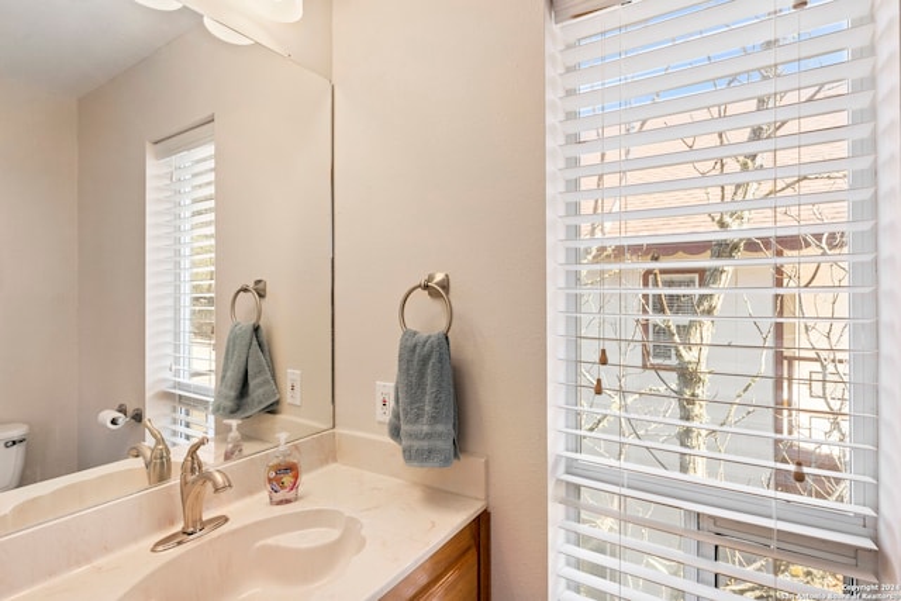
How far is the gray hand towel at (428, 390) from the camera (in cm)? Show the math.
Edges: (421, 332), (425, 467)
Physical size: about 32.3 cm
Size in the image = sqrt((425 - 421)^2 + (467 - 332)^2) = 135 px
Focal length: about 440 px
Distance from the camera = focal length * physical size / size in the image = 440 * 32.3 / 135 = 105.3 cm
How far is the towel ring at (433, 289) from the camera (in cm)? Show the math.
Edges: (444, 273), (445, 334)
Physical size: about 15.8 cm
Size in the image = sqrt((445 - 444)^2 + (334 - 273)^2) = 61 px
Distance from the camera = focal length * physical size / size in the image = 440 * 15.8 / 61 = 114.0 cm
